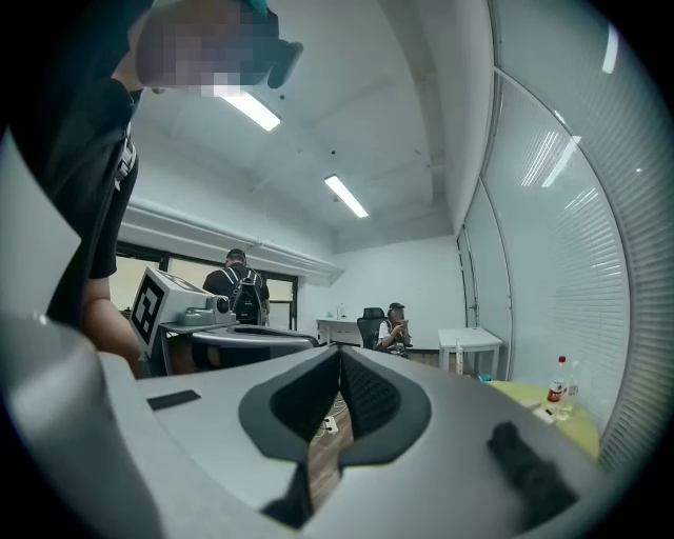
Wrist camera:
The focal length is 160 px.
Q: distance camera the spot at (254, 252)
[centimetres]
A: Somewhere near 228.3 cm.
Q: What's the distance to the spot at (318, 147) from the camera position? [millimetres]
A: Depth: 2036 mm.
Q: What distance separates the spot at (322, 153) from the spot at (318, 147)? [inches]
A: About 4.3 in apart.
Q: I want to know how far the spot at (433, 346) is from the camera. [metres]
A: I'd say 2.888 m.
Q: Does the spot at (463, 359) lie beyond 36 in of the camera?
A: Yes
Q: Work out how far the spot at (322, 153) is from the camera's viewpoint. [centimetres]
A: Depth: 212.3 cm.
